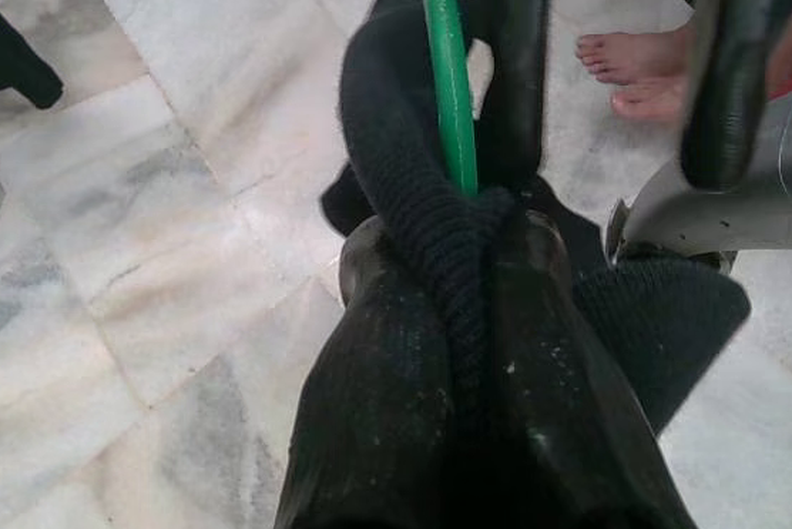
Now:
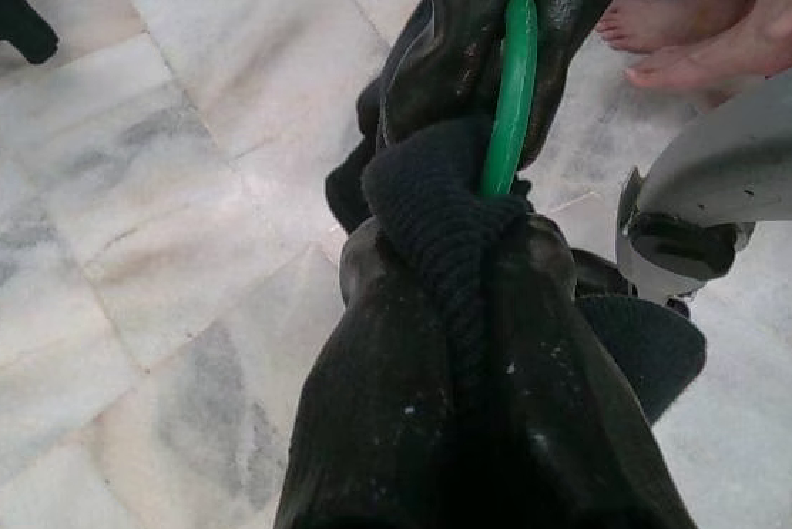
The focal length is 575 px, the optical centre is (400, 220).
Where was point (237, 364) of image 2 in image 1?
[239, 398]
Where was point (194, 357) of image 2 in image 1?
[196, 391]
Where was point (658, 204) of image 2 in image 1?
[644, 234]
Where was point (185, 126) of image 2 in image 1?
[187, 164]
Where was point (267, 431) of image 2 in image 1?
[269, 464]
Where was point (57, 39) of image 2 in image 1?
[62, 83]
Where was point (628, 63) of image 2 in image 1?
[615, 94]
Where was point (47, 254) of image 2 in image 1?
[52, 292]
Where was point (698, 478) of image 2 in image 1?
[700, 503]
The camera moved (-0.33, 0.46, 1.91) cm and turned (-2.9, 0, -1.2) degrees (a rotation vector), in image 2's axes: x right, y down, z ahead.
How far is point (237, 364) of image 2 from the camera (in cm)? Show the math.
Match in image 1: (239, 398)
Lens distortion: small
Without the rotation = (239, 398) rotated by (2.9, 0, 1.2) degrees = (238, 363)
Parallax in x = 238 - 237 = 1 px, too small to triangulate
Depth: about 77.1 cm
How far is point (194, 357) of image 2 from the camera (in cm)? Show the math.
Match in image 1: (196, 391)
Lens distortion: small
Without the rotation = (196, 391) rotated by (2.9, 0, 1.2) degrees = (196, 356)
Parallax in x = 196 - 194 = 2 px, too small to triangulate
Depth: about 77.8 cm
